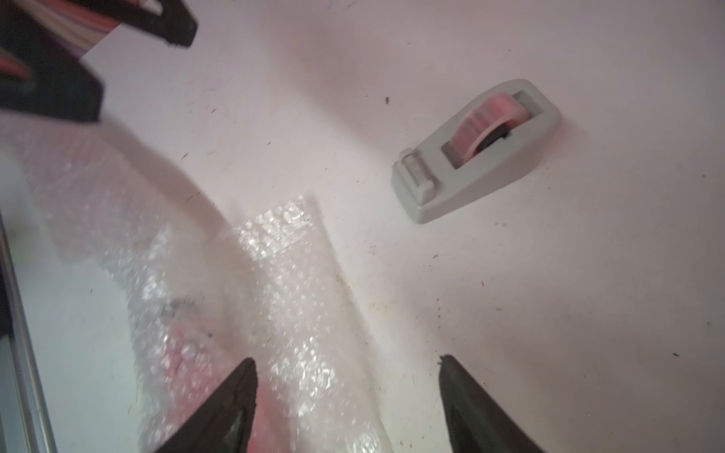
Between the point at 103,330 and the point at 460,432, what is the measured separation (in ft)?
1.063

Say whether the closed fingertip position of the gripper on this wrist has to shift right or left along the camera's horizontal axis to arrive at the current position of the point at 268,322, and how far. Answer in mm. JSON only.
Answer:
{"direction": "left", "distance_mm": 73}

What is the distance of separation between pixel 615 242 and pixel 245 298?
0.303 m

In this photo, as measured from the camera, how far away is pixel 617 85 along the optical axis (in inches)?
9.10

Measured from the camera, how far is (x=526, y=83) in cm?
19.8

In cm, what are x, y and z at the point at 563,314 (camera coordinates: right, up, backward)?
(15.4, -6.0, -18.5)

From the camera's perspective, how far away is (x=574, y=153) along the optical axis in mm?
218

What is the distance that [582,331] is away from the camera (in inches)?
7.06

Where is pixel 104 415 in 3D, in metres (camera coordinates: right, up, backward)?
(-0.217, -0.154, -0.221)

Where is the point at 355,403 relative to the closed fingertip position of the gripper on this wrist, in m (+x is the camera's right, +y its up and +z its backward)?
(0.001, -0.073, -0.096)

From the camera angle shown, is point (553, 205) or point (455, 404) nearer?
point (455, 404)

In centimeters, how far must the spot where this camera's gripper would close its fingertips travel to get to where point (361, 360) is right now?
11.4

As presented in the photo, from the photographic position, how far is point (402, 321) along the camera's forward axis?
0.663 feet

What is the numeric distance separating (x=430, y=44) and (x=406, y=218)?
19.9 cm

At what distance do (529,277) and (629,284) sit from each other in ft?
0.211

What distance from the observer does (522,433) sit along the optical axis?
6.4 centimetres

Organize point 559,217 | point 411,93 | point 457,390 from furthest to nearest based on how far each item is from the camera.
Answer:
point 411,93
point 559,217
point 457,390

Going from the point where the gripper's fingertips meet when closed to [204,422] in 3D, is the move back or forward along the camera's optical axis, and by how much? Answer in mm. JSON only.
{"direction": "back", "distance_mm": 34}

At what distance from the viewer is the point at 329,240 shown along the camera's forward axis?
0.767 ft

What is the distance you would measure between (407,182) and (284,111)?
0.176m

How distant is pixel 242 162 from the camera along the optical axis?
28.0 cm

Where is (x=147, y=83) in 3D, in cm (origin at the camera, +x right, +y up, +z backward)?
(-28.7, 18.8, -35.6)

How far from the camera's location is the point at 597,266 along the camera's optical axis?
190 millimetres

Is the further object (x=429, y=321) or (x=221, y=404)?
(x=429, y=321)

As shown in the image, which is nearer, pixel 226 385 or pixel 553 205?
pixel 226 385

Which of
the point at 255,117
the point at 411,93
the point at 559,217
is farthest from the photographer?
the point at 255,117

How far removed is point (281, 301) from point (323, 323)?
4.2 centimetres
